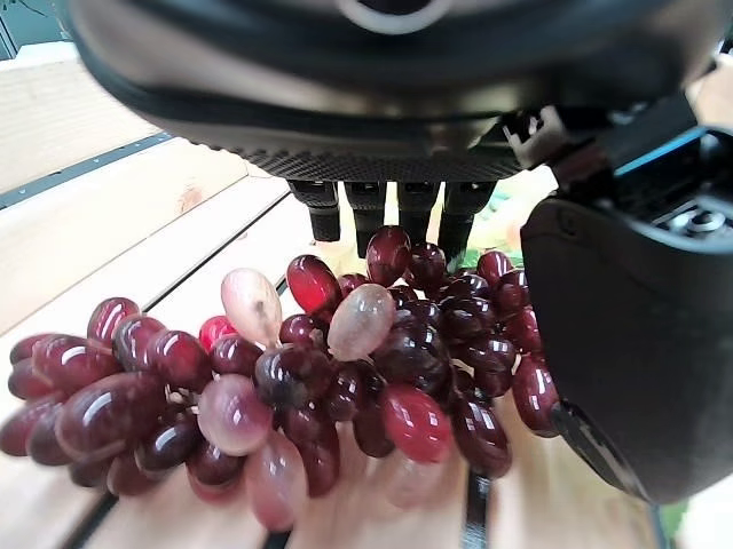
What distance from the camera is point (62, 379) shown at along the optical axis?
0.114 m

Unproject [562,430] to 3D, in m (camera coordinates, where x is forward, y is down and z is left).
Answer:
(0.083, 0.034, -0.043)

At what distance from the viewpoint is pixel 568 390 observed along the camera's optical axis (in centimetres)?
7.4

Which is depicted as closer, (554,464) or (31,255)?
(554,464)

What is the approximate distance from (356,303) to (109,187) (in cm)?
26.0

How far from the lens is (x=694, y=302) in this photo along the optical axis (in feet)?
0.153

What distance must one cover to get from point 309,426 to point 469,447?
51 millimetres

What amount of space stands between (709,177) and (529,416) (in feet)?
0.287

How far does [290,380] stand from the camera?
0.107 metres

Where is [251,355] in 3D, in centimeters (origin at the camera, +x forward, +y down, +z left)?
(12.0, 2.4, 4.6)

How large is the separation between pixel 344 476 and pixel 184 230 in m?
0.244

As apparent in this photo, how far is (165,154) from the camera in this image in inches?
11.79

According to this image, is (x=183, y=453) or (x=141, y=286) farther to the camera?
(x=141, y=286)

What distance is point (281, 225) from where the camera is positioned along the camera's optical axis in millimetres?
278

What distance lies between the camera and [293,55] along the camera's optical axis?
0.146ft

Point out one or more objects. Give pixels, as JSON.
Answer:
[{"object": "red grapes", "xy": [343, 366]}]

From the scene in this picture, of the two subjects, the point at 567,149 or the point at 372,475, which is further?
the point at 372,475

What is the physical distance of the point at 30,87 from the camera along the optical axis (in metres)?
0.212
